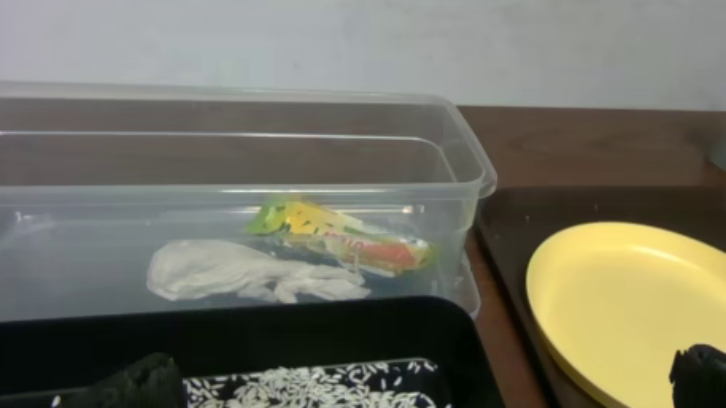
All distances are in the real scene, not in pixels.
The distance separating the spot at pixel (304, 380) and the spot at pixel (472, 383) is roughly 0.090 m.
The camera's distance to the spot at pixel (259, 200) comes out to 0.259 m.
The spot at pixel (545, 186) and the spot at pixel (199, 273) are 0.315 m apart.
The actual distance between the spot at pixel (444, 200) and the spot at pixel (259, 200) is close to 0.093 m.
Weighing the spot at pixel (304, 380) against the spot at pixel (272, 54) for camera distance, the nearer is the spot at pixel (304, 380).
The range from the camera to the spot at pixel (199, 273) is 0.310 m.
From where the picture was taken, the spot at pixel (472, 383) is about 0.258 m away.
